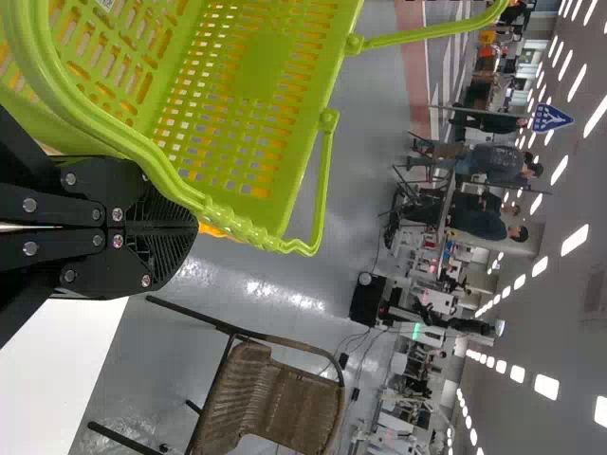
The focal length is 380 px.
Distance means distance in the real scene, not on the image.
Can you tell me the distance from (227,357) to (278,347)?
140.8 centimetres

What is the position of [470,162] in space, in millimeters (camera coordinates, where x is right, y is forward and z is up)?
(2100, 4793, 810)

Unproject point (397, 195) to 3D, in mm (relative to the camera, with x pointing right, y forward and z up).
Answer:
(1258, 5225, 414)

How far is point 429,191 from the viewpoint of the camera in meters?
5.486

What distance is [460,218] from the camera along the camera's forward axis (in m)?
5.301

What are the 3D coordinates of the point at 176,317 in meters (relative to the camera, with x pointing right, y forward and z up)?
(-0.574, 1.636, -0.404)

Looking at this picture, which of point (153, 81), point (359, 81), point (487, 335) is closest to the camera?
point (153, 81)

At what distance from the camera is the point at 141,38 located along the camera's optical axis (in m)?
0.380

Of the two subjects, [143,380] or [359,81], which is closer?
[143,380]

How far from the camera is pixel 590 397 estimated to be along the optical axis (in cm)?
407.8

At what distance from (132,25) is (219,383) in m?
1.203

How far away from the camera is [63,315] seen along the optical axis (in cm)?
39.4

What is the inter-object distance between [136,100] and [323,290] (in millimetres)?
3065

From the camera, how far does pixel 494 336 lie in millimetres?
3900

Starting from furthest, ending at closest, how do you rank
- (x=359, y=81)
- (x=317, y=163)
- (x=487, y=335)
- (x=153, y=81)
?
(x=487, y=335), (x=359, y=81), (x=317, y=163), (x=153, y=81)

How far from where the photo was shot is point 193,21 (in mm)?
417

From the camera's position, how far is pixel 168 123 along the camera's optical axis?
0.396 meters

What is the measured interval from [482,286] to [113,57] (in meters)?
9.356

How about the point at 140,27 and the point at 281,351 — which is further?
the point at 281,351

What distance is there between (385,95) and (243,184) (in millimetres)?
3870

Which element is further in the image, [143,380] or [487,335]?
[487,335]

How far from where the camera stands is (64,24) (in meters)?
0.314

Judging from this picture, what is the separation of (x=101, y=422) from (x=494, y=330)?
3775mm
